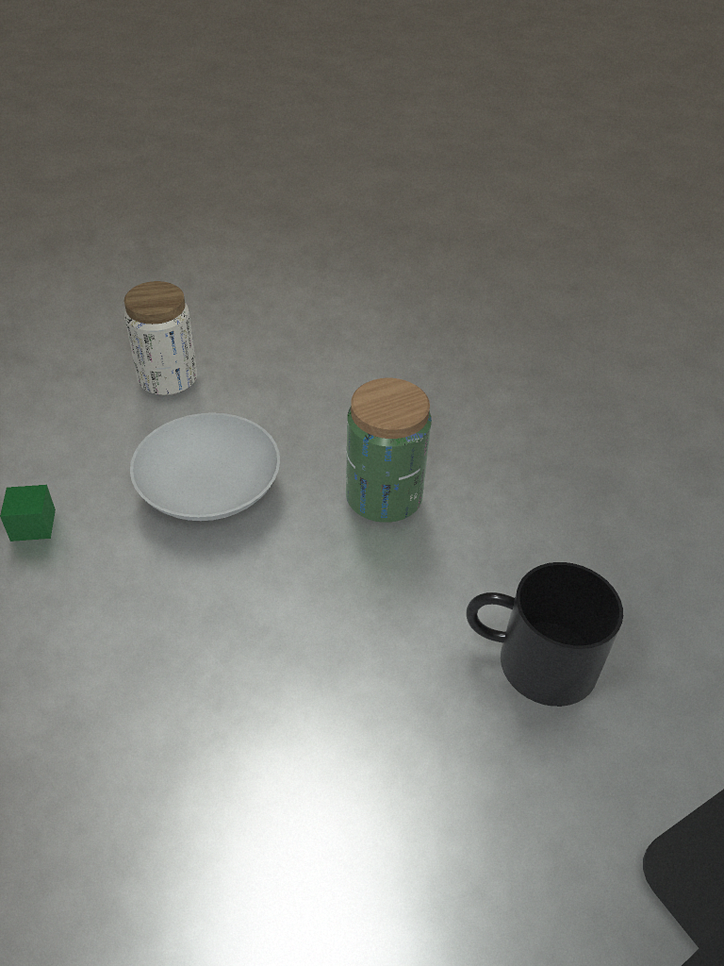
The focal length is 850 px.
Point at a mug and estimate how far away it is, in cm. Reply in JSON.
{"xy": [561, 617], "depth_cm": 76.2}
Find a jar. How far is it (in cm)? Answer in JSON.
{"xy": [386, 449], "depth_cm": 77.5}
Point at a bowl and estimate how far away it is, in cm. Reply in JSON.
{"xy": [205, 466], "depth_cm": 89.7}
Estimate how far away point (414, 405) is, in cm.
78.3
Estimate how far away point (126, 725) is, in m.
0.693
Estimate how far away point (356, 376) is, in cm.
101.5
